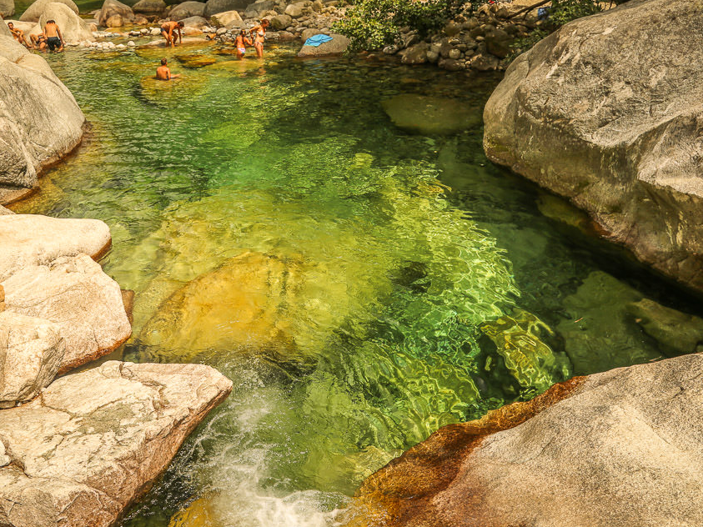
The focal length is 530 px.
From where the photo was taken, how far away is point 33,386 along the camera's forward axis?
16.7 ft

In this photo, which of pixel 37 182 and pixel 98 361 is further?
pixel 37 182

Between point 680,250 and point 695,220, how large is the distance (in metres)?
0.55

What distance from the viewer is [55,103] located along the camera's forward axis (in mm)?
11570

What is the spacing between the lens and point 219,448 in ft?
17.0

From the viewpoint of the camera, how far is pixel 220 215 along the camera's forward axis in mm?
9505

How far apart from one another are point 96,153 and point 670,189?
1109 cm

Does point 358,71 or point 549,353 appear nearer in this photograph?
point 549,353

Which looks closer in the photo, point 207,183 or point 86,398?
point 86,398

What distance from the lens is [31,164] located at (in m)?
9.70

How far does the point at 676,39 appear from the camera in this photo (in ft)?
26.1

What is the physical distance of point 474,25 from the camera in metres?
19.3

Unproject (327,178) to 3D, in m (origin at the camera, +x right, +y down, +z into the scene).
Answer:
(-0.51, -1.74, 11.00)

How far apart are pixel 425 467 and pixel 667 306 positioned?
4.40m

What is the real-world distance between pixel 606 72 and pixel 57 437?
9.00m

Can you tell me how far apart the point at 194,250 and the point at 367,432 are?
442 centimetres

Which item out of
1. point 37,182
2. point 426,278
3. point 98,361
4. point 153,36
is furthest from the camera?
point 153,36

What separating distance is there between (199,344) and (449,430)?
124 inches

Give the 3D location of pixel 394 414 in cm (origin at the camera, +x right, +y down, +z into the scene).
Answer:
(46, 163, 564)

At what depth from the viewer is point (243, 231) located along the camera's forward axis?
354 inches

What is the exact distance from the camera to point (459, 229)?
9111 mm

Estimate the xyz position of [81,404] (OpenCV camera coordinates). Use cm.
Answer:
(-261, 137, 498)

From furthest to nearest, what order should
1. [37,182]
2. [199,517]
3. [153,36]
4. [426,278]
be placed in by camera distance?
1. [153,36]
2. [37,182]
3. [426,278]
4. [199,517]
